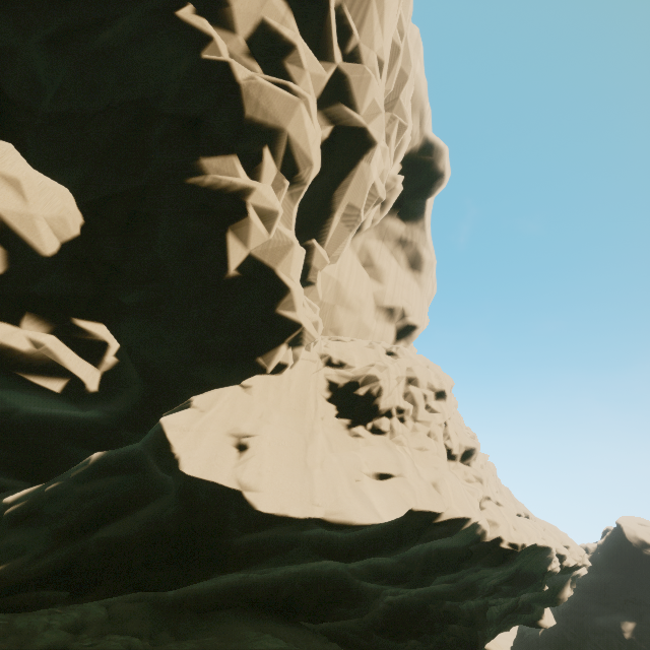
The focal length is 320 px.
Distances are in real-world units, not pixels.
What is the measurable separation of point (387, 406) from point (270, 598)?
9.88m

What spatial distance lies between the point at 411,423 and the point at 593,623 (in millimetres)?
57946

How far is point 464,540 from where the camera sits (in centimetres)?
1192

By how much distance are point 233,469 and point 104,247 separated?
7.83 meters

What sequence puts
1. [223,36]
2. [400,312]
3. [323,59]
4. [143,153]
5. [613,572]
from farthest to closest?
[613,572] > [400,312] > [323,59] > [223,36] > [143,153]

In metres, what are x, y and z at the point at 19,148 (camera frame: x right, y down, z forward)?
(-9.05, -5.23, 9.64)

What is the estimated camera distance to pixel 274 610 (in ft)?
45.4

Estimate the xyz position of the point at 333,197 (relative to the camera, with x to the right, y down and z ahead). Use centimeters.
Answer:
(42, -616, 1571)

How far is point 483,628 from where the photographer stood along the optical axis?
57.0 feet

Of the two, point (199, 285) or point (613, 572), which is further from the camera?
point (613, 572)

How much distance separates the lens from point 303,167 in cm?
1277

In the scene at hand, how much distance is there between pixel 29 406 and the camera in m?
9.94

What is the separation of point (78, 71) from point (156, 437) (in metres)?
11.6

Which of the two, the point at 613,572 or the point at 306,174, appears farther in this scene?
the point at 613,572

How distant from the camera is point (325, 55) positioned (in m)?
13.3

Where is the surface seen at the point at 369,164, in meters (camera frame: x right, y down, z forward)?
(2.18, -7.94, 16.03)

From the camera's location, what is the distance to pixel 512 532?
12.9 m

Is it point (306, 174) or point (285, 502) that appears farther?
point (306, 174)

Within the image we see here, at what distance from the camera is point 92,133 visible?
32.2 ft

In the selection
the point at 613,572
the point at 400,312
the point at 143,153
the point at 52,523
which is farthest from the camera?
the point at 613,572

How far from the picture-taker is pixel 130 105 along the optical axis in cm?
1047

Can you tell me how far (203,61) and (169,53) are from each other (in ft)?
3.67

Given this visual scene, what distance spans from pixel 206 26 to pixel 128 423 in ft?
44.1
